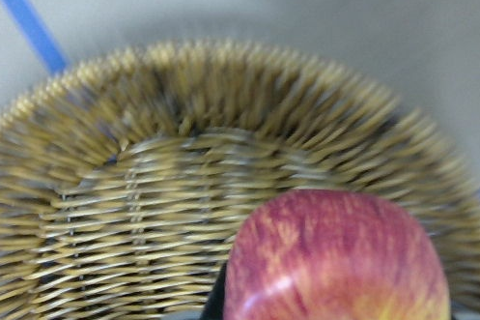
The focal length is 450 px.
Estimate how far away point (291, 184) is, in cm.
21.8
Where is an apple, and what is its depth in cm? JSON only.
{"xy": [338, 287], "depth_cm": 10.2}
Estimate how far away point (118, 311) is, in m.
0.237
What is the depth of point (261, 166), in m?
0.216
